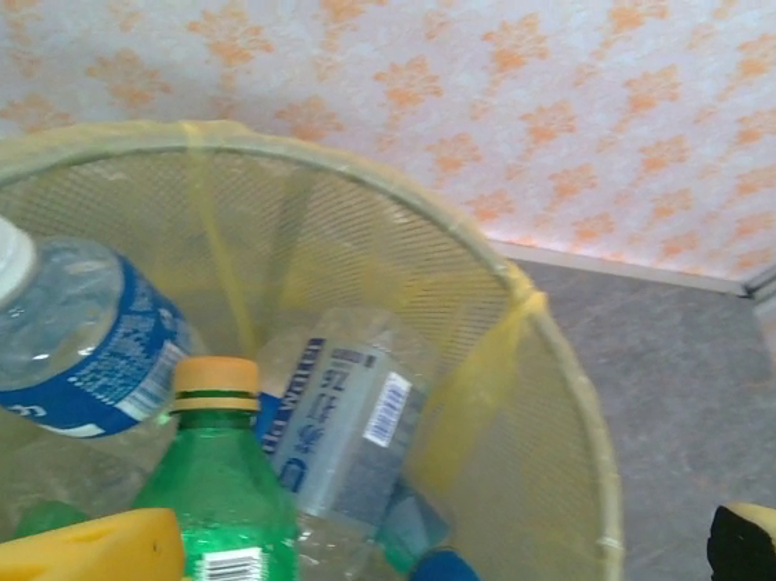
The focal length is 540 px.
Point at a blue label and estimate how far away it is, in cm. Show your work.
Position in the image: (116, 387)
Edge pixels: (52, 430), (168, 300)
Size in pixels = sqrt((168 - 52)^2 + (430 - 300)^2) = 174 px
Physical size: about 5.8 cm
Distance from the camera = focal length * physical size / size in pixels = 540 * 5.8 / 174 = 18.0 cm
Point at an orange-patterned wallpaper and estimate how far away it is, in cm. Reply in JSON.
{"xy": [693, 137], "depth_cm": 55.1}
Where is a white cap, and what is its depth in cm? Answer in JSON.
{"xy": [21, 244], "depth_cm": 15.5}
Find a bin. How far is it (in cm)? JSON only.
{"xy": [257, 228], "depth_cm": 24.7}
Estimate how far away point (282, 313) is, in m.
0.307
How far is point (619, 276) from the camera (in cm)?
70.5
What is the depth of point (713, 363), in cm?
69.7
